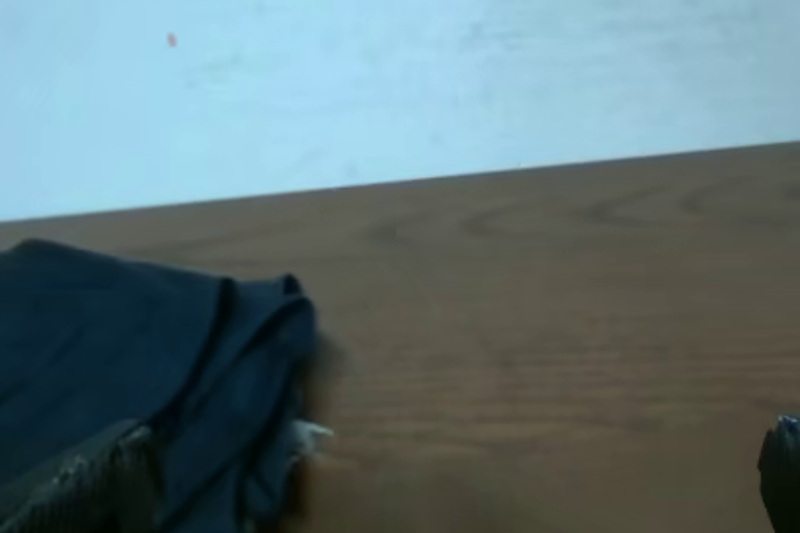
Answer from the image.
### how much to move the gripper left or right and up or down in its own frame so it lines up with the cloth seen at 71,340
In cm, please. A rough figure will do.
21 cm left, then 14 cm down

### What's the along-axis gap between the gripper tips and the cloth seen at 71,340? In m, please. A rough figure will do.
0.21 m

